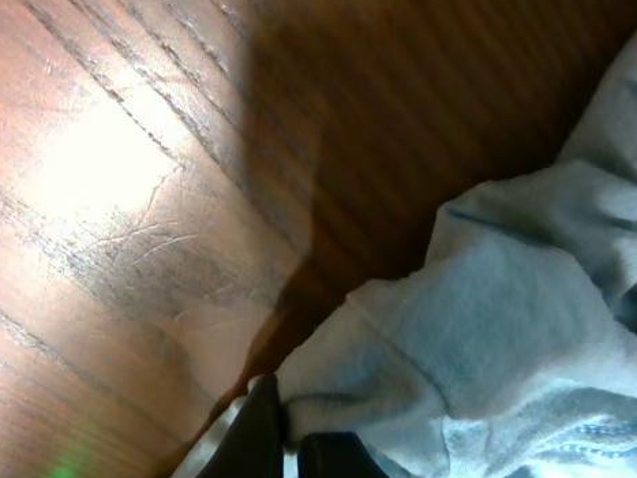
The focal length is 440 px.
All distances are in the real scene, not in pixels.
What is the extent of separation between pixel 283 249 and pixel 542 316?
63mm

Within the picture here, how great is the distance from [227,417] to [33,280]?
3.00 inches

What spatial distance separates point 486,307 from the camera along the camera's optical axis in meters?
0.097

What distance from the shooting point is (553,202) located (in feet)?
0.339

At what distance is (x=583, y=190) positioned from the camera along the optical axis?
0.335 feet

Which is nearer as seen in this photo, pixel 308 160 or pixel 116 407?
pixel 308 160

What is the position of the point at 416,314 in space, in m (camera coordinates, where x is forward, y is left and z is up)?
(0.096, -0.021, -0.016)

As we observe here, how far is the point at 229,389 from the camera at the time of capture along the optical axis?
145mm

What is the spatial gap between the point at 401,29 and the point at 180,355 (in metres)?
0.109

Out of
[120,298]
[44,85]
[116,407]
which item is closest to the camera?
[44,85]

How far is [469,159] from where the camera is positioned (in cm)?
11.1

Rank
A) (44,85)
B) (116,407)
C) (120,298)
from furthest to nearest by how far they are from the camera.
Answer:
(116,407) → (120,298) → (44,85)

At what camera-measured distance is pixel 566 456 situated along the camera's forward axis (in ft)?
0.461

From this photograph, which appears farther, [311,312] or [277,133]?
[311,312]

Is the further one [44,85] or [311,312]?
[311,312]

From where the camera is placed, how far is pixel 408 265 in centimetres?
12.6

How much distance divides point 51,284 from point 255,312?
0.189 ft

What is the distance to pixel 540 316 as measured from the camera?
9.8 centimetres

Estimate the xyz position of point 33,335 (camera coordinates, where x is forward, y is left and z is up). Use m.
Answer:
(0.126, 0.085, -0.029)

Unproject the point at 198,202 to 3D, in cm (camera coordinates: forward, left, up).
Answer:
(11.0, 3.0, 0.9)

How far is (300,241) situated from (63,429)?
11.1 centimetres

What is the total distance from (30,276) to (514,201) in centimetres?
12.6

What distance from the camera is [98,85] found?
0.094 m
